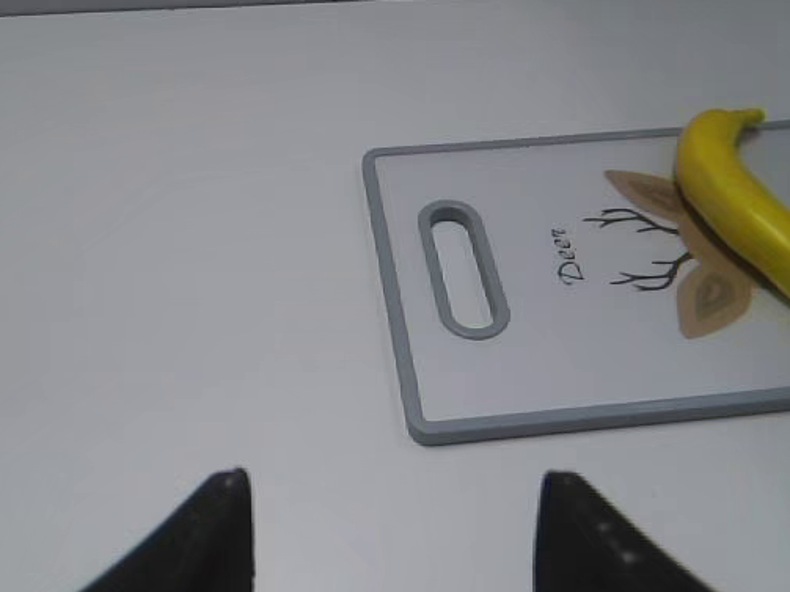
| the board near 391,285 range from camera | 44 centimetres |
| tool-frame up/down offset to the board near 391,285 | 6 centimetres down |
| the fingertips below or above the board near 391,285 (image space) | below |
